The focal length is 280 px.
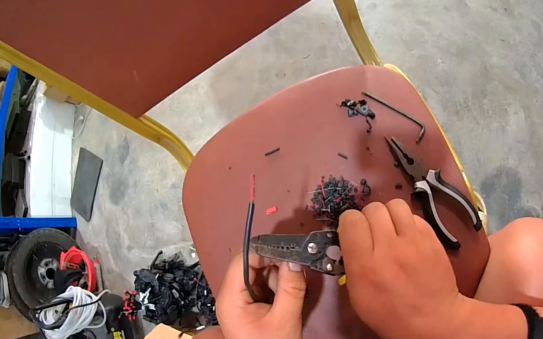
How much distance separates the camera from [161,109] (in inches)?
42.58

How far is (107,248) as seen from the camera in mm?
1138

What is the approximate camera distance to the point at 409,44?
751 millimetres

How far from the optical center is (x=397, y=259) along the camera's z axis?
0.601 feet

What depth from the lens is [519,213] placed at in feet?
1.865

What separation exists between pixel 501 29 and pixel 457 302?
0.975m

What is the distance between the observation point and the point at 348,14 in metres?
0.357

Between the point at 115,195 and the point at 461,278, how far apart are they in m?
1.284

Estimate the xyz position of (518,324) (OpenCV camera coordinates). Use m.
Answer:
(0.197, 0.125, 0.134)

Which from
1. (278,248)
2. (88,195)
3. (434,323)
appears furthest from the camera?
(88,195)

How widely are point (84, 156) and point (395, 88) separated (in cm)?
150.3

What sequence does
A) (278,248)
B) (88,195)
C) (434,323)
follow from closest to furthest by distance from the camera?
(434,323)
(278,248)
(88,195)

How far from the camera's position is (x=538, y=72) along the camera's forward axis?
1.869 feet

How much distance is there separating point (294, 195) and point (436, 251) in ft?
0.676

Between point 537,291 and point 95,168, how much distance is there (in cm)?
155.3

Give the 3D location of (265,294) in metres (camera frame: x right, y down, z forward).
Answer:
(-0.008, 0.116, 0.243)

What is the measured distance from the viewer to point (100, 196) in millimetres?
1186

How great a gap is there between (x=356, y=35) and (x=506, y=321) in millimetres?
419

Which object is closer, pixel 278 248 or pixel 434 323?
pixel 434 323

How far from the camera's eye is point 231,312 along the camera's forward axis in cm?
20.2

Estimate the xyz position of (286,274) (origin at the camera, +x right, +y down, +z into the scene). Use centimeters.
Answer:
(1.1, 8.3, 21.3)

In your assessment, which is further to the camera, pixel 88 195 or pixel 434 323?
pixel 88 195
